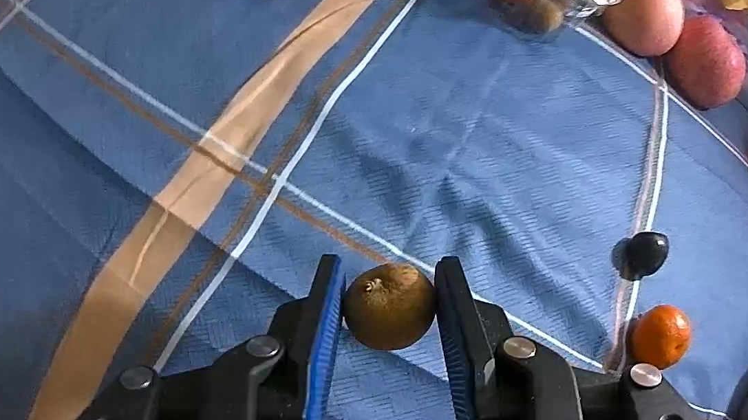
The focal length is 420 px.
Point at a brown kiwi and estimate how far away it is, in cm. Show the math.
Location: (389, 306)
Edges: (349, 330), (432, 284)
Size in the image = √((432 − 349)² + (330 − 284)²) = 95 px
Real size ≈ 2.6 cm
Depth = focal length × real size ÷ size in the image = 420 × 2.6 ÷ 95 = 11.5 cm
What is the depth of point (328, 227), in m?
0.18
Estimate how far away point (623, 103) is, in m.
0.26
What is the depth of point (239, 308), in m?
0.16
